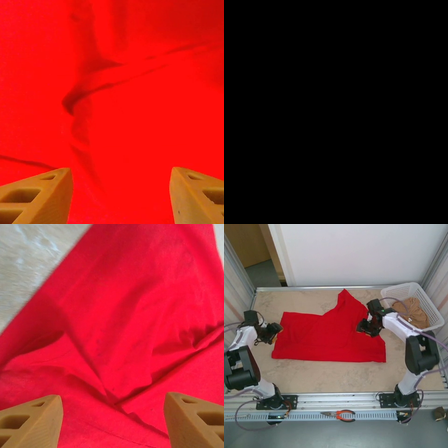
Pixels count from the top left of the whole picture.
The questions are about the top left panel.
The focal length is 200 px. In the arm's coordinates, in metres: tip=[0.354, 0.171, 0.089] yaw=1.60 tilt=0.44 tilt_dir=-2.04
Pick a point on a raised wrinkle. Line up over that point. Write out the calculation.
Raised wrinkle: at (91, 84)
Where the gripper would land: (157, 125)
Offset right in the image: about -0.058 m
Offset up in the image: about 0.030 m
Image right, in the arm's axes = (cos(yaw), sin(yaw)) = (cos(1.60), sin(1.60)) = (-0.029, 1.000)
Image up, in the arm's axes = (-sin(yaw), cos(yaw)) = (-1.000, -0.029)
Move = offset right * image right + offset up * image up = -0.058 * (-0.029, 1.000) + 0.030 * (-1.000, -0.029) = (-0.028, -0.059) m
Target = tip + move = (0.354, 0.171) + (-0.028, -0.059) = (0.326, 0.112) m
Distance to move = sqrt((-0.028)^2 + (-0.059)^2) = 0.065 m
Already lined up (within 0.02 m)? 0.065 >= 0.02, so no
